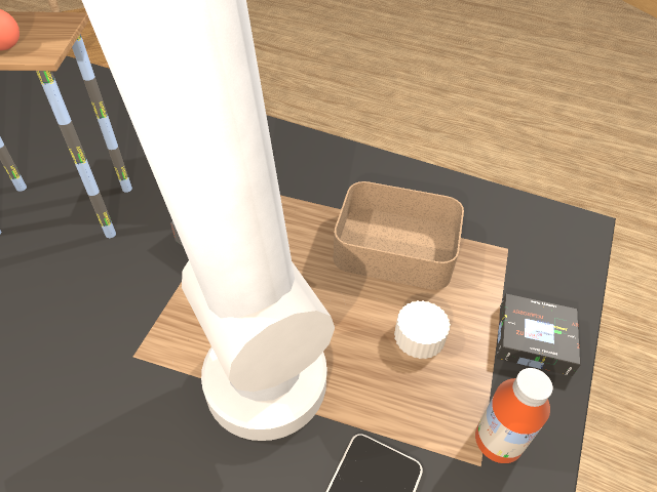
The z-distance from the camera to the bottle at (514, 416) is 47.1 cm.
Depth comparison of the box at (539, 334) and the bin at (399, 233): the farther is the bin.
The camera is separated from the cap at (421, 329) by 60.1 cm.
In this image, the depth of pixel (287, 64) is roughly 251.2 cm.
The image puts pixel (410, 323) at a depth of 60.6 cm.
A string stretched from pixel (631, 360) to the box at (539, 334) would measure 108.0 cm.
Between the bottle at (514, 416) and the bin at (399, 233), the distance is 32.3 cm.
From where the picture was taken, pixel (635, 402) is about 139.3 cm away.
